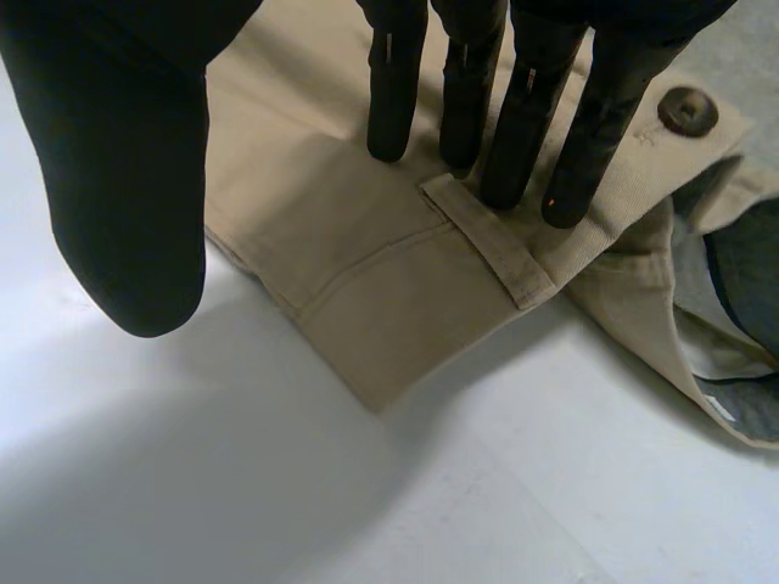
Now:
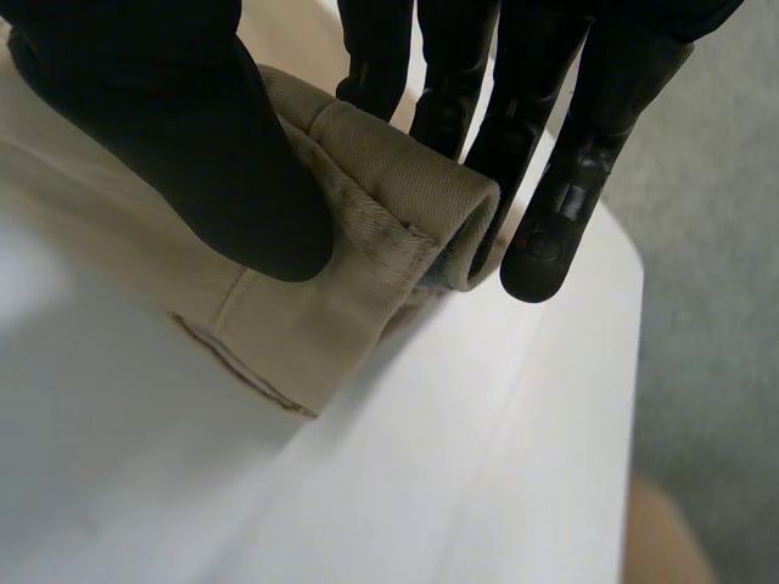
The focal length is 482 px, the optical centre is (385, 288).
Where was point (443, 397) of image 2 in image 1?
out of view
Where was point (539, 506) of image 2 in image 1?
out of view
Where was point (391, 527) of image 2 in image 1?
out of view
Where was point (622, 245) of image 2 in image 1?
out of view
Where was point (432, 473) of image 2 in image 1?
out of view
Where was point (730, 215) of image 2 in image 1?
out of view
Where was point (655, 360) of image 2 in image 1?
out of view
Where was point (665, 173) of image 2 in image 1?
out of view
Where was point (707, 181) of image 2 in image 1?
out of view
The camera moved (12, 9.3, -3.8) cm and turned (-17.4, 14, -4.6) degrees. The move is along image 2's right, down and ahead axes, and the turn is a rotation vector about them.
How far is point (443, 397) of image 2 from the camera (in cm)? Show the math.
Match in image 1: out of view, so can't triangulate
Depth by eye: about 30.5 cm
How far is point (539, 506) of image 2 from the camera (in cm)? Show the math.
Match in image 1: out of view, so can't triangulate
Depth by eye: about 33.7 cm
